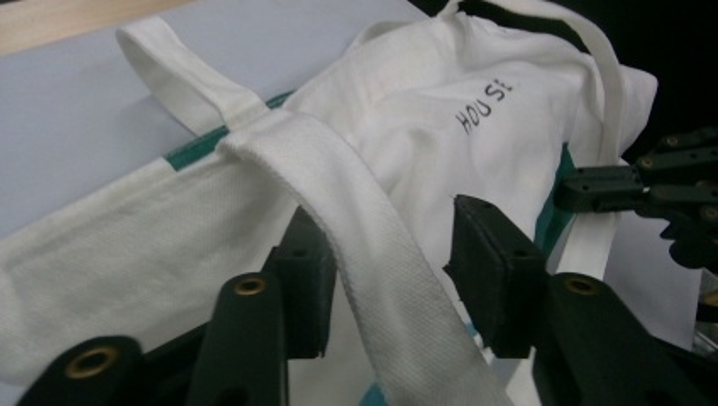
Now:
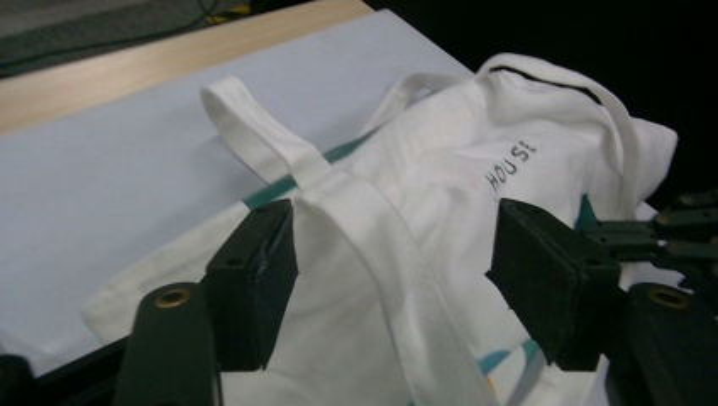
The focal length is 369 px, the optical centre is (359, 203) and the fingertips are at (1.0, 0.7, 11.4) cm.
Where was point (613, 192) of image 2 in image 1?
[594, 139]
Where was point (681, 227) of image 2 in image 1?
[667, 170]
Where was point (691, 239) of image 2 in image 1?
[677, 182]
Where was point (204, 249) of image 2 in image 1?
[107, 212]
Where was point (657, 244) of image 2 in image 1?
[641, 190]
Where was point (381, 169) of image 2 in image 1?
[333, 111]
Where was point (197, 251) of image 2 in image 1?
[98, 214]
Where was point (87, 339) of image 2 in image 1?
out of view
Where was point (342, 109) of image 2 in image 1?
[297, 63]
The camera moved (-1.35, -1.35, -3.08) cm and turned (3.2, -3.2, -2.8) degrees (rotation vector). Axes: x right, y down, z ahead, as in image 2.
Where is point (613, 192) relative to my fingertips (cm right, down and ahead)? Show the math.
In image 1: (594, 139)
Lens distortion: small
With the camera's turn undone = (594, 139) rotated by (-3.2, 3.2, 2.8) degrees = (625, 170)
Shift in y = 170 - 192 = -22 px
Pixels from centre = 170 - 203 = -33 px
Depth = (focal length · move down - pixels from centre · move ahead) / shift = (369 · (-1.35) - (-33) · (-3.08)) / (-22) = (-498.15 - 101.64) / (-22) = -599.79 / (-22) = 27.3 cm
Right of the camera ≈ 19.1 cm
Down from the camera ≈ -0.8 cm
Offset = (right, down, depth) - fingertips = (19.1, -0.8, 27.3) - (1.0, 0.7, 11.4) = (18.1, -1.5, 15.9) cm
Between the fingers? no
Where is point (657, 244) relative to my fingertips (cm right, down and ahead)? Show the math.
In image 1: (641, 190)
Lens distortion: small
With the camera's turn undone = (641, 190) rotated by (-3.2, 3.2, 2.8) degrees = (675, 225)
Shift in y = 225 - 244 = -19 px
Pixels from centre = 225 - 203 = 22 px
Depth = (focal length · move down - pixels from centre · move ahead) / shift = (369 · (-1.35) - 22 · (-3.08)) / (-19) = (-498.15 - (-67.76)) / (-19) = -430.39 / (-19) = 22.7 cm
Right of the camera ≈ 18.6 cm
Down from the camera ≈ 2.6 cm
Offset = (right, down, depth) - fingertips = (18.6, 2.6, 22.7) - (1.0, 0.7, 11.4) = (17.6, 1.9, 11.3) cm
Between the fingers? no
